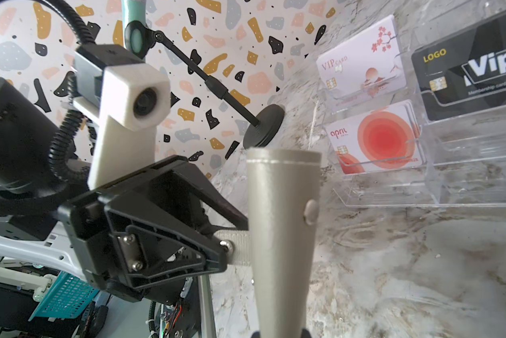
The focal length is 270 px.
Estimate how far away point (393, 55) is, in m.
0.23
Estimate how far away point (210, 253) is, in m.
0.17
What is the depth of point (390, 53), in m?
0.24
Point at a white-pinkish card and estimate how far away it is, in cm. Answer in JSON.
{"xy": [373, 141], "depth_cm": 25.8}
